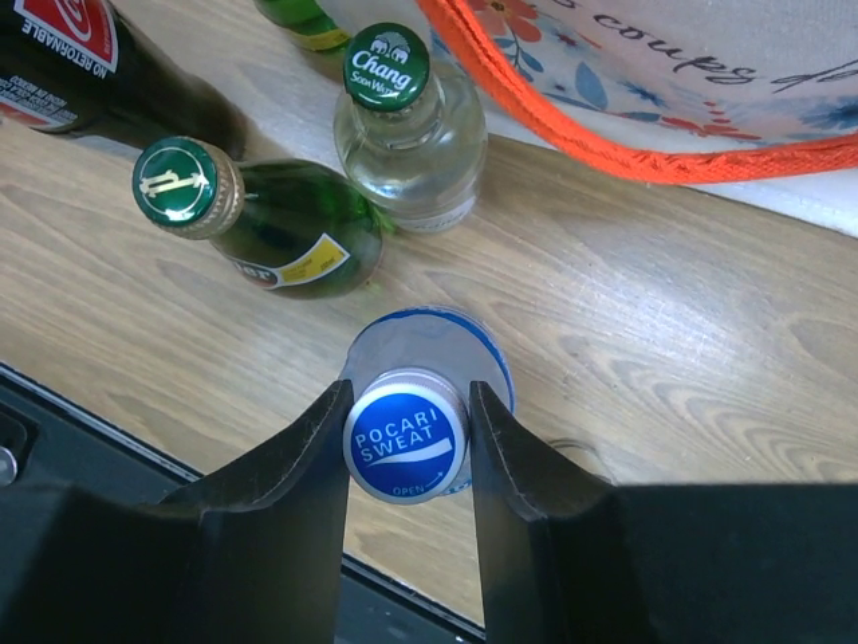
Q: Tell me the width of the cap near [406, 423] in the real world.
A: 1 inch
Q: How far is the canvas bag from where the picture was taken?
A: 6 inches
Q: Using depth, how far is the Coca-Cola bottle near [82, 74] from the Pocari Sweat bottle near [412, 365]?
A: 7 inches
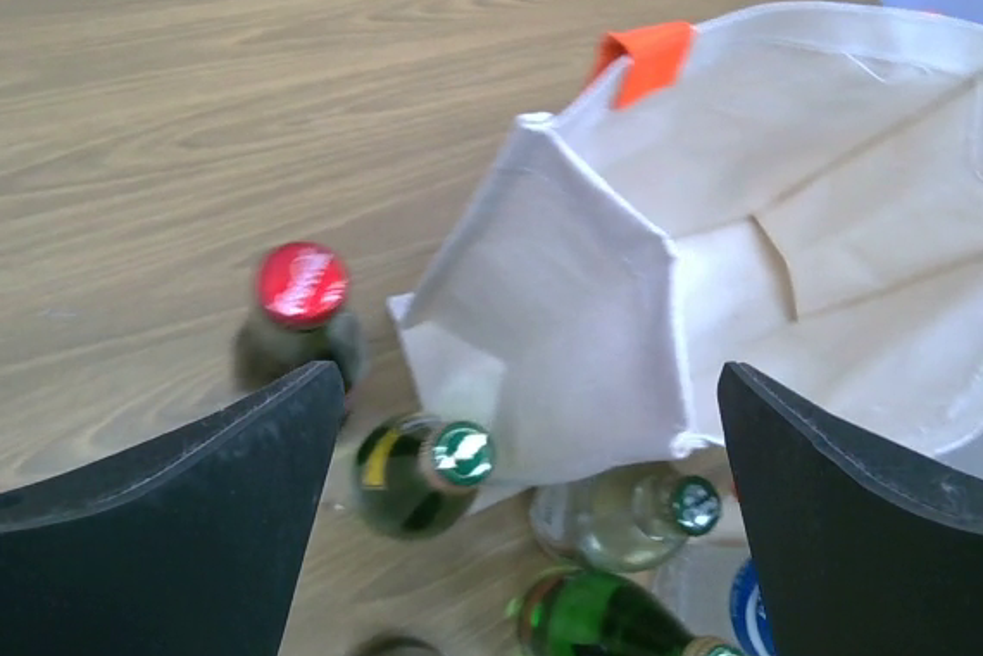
Q: How far is the green bottle near [423, 463] from where the picture was taken?
A: 10 inches
Q: Using depth, how far is the bag near [799, 190] from the cap near [300, 277]?
A: 16 inches
